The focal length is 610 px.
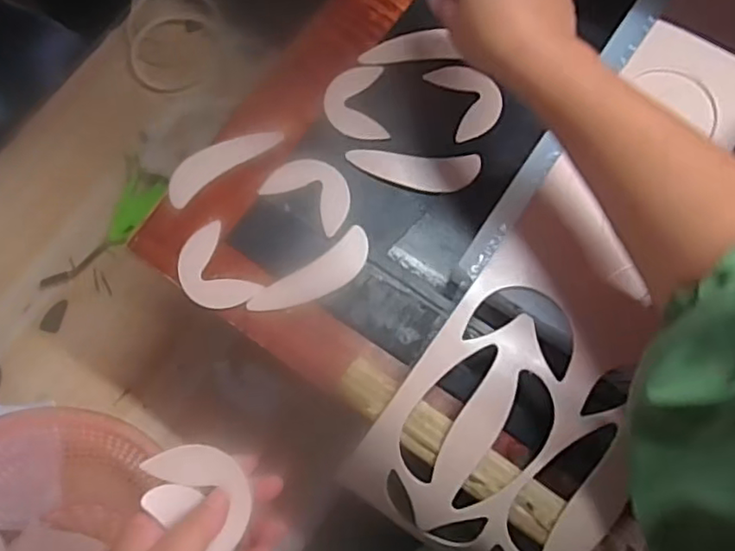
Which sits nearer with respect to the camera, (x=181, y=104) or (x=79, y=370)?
(x=79, y=370)

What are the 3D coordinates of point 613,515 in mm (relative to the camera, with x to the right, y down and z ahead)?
(150, 148, 395)

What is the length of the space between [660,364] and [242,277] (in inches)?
11.18

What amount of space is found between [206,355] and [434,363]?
1.230 ft

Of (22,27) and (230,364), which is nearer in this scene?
(230,364)

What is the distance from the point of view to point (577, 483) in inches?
15.75

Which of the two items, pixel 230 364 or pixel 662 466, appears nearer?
pixel 662 466

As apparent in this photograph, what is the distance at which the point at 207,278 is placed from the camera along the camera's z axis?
459mm

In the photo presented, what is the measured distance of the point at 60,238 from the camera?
0.733m

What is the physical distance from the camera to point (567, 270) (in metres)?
0.427

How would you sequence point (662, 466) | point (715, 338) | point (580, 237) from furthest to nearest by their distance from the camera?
point (580, 237)
point (662, 466)
point (715, 338)

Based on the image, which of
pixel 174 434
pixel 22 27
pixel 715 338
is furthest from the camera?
pixel 22 27

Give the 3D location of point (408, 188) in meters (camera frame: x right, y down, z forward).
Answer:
(0.030, -0.068, 0.485)

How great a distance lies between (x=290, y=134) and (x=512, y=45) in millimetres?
197

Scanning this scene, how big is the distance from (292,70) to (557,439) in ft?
1.166

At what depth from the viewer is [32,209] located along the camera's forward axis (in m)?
0.739

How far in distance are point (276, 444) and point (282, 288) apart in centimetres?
27.8

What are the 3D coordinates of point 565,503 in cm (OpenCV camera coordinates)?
(12.3, 14.4, 40.0)

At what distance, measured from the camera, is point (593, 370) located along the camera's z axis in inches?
16.13

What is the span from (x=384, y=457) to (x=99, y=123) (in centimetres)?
62.5

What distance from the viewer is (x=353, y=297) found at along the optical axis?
18.00 inches

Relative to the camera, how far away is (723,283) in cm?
28.3

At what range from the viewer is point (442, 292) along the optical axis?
45.5 cm
